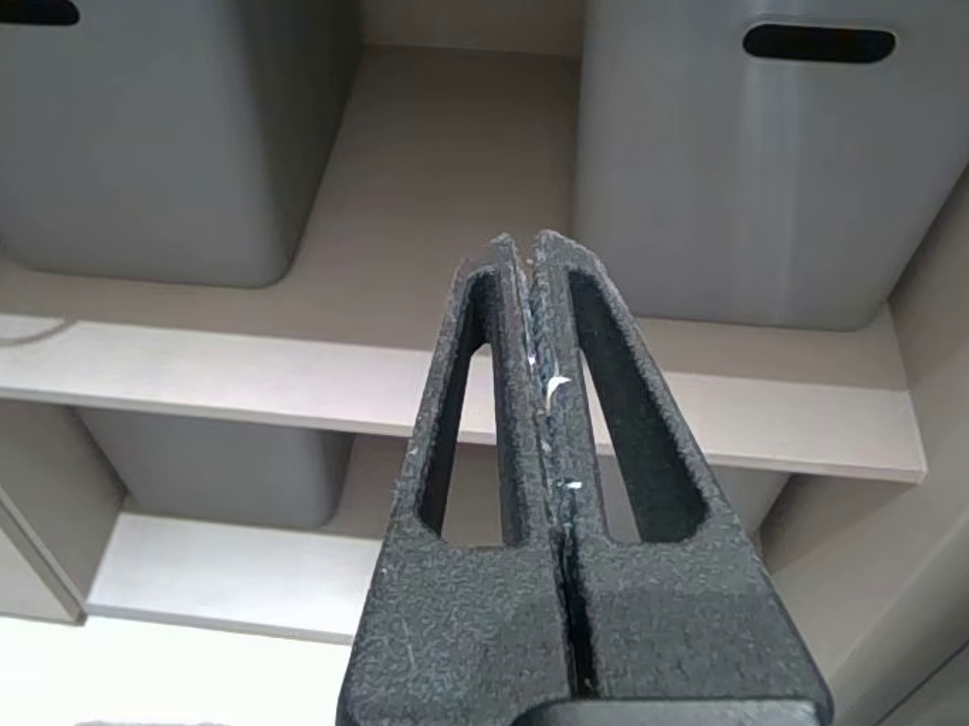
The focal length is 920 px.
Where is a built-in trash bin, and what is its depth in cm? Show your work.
Location: (790, 88)
Edges: (579, 135), (967, 158)
Size in the image = √((967 - 579)² + (158 - 135)²) = 389 px
Real size ≈ 22.7 cm
Depth = focal length × real size / size in the image = 920 × 22.7 / 389 = 53.7 cm
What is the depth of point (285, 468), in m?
0.909
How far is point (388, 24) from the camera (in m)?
0.919
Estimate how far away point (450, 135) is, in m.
0.838
